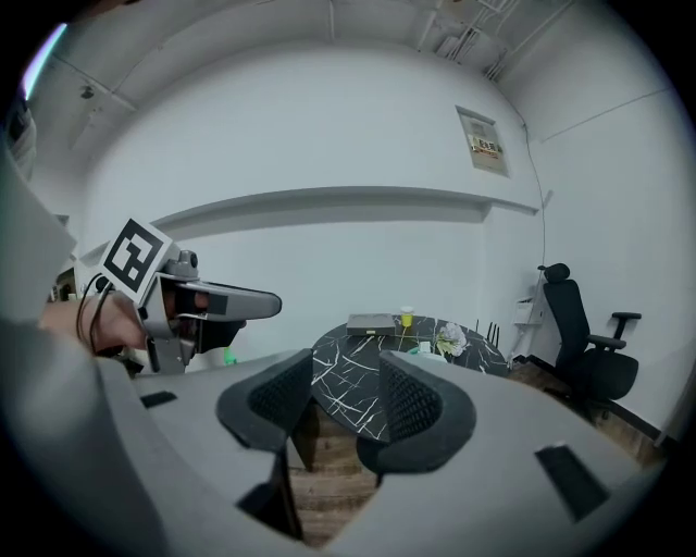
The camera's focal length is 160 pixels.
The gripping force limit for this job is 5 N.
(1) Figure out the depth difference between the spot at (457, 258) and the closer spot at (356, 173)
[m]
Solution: About 0.257 metres.
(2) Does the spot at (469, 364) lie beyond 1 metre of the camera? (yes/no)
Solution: No.
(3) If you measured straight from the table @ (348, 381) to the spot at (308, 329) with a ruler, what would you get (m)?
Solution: About 0.584 metres.
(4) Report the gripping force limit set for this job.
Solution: 5 N
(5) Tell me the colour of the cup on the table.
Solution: The cup is yellow.
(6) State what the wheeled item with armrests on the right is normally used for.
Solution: Sitting on
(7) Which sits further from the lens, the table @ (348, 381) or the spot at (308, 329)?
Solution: The spot at (308, 329).
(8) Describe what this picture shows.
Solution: A fisheye view from a gripper shows a round marble-patterned table with a few items on it, an office chair to the right, and another hand-held gripper with a square marker on the left.
